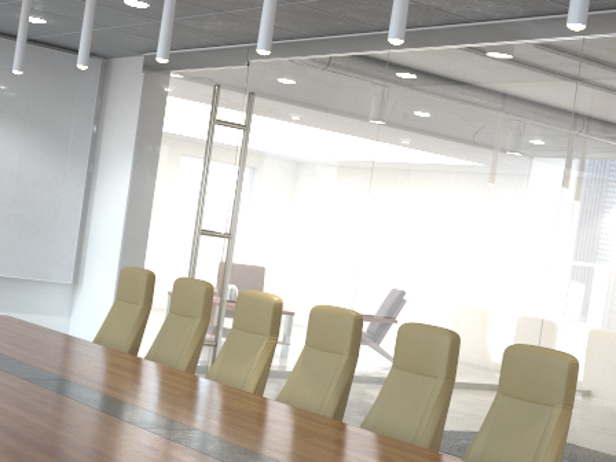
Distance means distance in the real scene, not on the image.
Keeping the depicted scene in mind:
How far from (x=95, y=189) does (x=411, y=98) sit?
525 cm

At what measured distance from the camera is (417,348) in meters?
6.37

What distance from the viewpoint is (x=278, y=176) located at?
10.7 metres

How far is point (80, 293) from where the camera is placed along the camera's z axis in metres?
13.6

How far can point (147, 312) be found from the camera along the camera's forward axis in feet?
28.8

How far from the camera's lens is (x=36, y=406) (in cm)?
513

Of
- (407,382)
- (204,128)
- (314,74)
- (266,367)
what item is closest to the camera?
(407,382)

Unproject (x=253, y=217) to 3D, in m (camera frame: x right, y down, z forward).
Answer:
(-0.49, -0.11, 10.94)

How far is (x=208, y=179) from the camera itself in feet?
38.2

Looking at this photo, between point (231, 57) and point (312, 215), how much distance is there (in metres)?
2.10

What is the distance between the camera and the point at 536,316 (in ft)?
26.6

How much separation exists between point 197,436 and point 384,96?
522 cm

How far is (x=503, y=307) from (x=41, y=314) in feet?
22.0

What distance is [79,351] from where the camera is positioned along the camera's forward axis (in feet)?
24.5

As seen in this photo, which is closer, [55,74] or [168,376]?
[168,376]

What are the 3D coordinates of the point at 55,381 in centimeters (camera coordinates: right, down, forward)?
(-124, 74, 597)

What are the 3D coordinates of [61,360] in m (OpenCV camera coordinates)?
(-1.39, 0.73, 6.85)

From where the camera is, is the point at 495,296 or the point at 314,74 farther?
the point at 314,74

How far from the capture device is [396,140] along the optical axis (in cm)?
949

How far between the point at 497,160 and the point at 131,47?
5.26 metres

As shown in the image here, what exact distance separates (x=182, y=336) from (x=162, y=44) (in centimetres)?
224

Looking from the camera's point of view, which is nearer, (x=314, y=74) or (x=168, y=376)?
(x=168, y=376)

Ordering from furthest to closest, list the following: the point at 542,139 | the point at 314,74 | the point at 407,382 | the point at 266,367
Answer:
1. the point at 314,74
2. the point at 542,139
3. the point at 266,367
4. the point at 407,382
